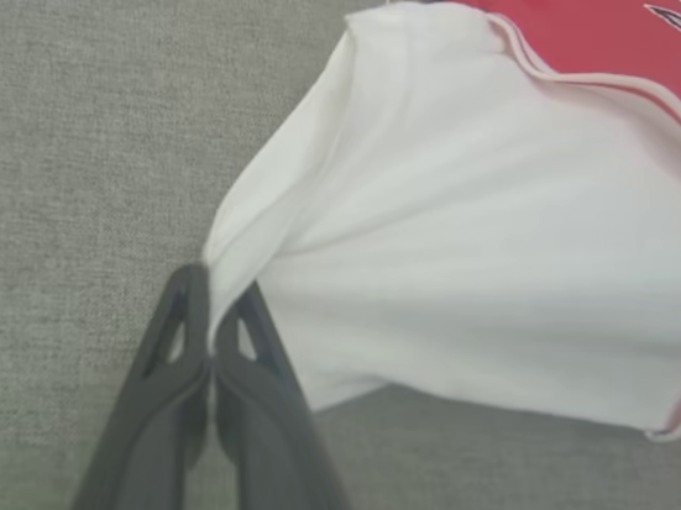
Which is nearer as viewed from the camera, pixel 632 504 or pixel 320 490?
pixel 320 490

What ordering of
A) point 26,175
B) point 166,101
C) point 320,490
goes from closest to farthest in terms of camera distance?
point 320,490
point 26,175
point 166,101

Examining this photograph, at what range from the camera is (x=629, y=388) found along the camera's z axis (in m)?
0.158

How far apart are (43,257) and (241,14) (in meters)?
0.119

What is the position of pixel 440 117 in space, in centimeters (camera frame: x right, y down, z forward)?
(2.5, -3.5, 16.0)

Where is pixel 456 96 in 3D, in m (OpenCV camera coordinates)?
(0.030, -0.042, 0.166)

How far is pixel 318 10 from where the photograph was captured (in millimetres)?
230

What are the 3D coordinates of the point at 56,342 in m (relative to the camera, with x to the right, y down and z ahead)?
(-0.068, 0.021, 0.138)

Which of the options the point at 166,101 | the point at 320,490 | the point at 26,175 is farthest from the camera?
the point at 166,101

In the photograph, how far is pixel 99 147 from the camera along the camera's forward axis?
6.53 inches

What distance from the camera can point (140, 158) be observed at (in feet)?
0.555

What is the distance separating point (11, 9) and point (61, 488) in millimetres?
149

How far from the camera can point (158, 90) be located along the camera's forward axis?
0.183 m

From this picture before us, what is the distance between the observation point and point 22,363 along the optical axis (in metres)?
0.133

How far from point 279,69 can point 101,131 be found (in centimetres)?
6.7

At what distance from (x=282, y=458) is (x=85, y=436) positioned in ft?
0.269

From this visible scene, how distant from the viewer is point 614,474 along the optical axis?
184 mm

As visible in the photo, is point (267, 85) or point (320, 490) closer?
point (320, 490)

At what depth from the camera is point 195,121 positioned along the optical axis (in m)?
0.182

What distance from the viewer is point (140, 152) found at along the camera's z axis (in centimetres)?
17.0

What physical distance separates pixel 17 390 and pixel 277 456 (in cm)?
9.0

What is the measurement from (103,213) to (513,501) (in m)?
0.133
